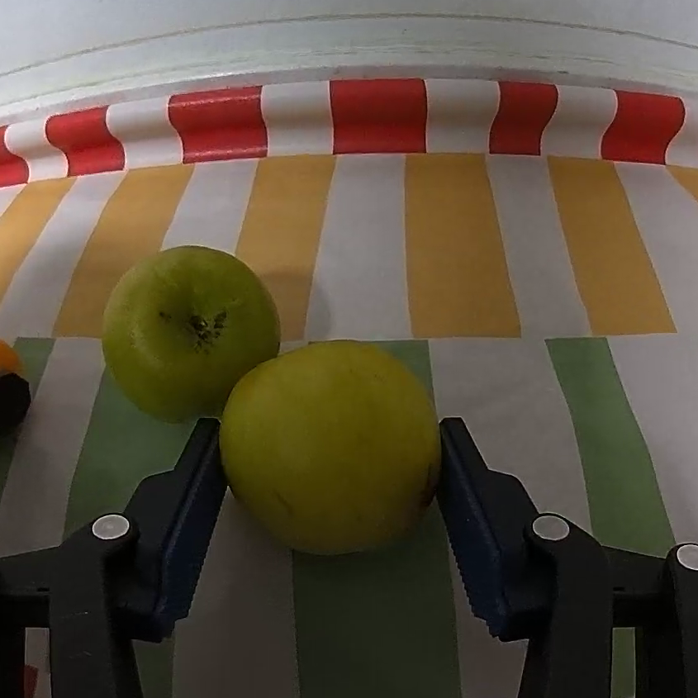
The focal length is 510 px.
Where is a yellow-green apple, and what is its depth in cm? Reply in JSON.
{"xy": [330, 448], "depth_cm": 9.4}
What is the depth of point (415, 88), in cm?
21.0
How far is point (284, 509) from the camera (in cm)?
9.5
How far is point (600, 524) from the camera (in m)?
0.116
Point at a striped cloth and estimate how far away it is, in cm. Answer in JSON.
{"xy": [693, 386], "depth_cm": 14.0}
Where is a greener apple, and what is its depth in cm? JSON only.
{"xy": [190, 332], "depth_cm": 12.2}
